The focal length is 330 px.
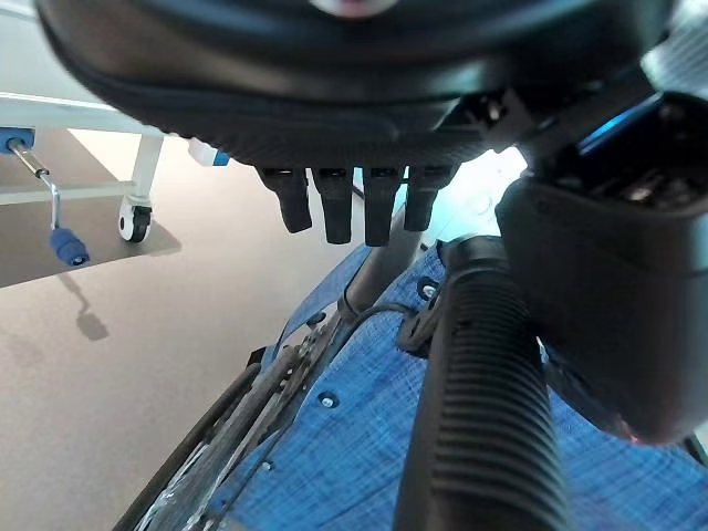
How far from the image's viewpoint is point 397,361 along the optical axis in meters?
0.200

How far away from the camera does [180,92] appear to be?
0.054 metres

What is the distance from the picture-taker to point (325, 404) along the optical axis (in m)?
0.229

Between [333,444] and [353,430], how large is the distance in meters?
0.021

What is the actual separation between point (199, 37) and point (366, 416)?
0.704ft

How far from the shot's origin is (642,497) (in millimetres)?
175

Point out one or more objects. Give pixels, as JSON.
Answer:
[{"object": "ribbed handle", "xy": [487, 409]}]

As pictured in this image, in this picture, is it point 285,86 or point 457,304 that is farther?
point 457,304

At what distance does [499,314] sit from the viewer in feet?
0.226

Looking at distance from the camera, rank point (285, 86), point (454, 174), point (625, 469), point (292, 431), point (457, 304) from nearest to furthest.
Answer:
point (285, 86), point (457, 304), point (454, 174), point (625, 469), point (292, 431)

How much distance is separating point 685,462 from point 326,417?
0.198m

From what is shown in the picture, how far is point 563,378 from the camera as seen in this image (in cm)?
6.4

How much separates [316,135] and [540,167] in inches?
1.59

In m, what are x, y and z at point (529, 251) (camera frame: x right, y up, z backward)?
(0.027, 0.004, -0.057)

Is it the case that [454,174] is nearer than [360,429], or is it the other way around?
[454,174]

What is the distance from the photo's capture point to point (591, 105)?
0.047m

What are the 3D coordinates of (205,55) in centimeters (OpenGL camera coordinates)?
(-2.3, 3.2, -4.8)

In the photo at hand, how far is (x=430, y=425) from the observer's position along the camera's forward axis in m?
0.052
